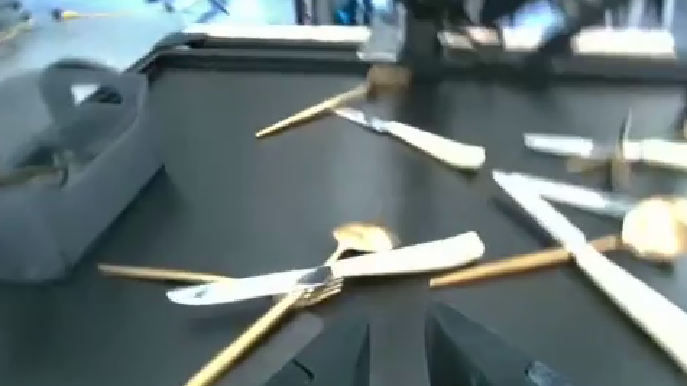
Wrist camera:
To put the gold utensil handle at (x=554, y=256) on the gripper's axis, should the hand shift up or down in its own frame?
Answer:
down
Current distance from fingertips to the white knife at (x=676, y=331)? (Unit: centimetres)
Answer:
26 centimeters
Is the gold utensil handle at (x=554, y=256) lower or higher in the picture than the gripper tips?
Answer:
higher
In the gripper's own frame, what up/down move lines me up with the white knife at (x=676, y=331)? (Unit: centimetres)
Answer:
9 centimeters down
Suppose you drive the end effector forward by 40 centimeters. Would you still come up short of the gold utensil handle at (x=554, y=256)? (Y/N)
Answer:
N
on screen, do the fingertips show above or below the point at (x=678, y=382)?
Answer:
above
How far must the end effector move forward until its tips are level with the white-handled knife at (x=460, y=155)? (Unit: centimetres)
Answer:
36 centimeters
